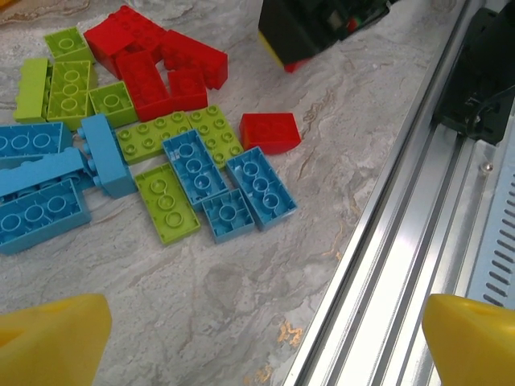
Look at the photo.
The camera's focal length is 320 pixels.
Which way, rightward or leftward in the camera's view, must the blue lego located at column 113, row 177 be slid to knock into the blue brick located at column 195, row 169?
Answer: rightward
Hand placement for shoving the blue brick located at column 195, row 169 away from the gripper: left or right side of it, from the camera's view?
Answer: right
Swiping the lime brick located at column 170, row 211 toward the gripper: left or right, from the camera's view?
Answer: right
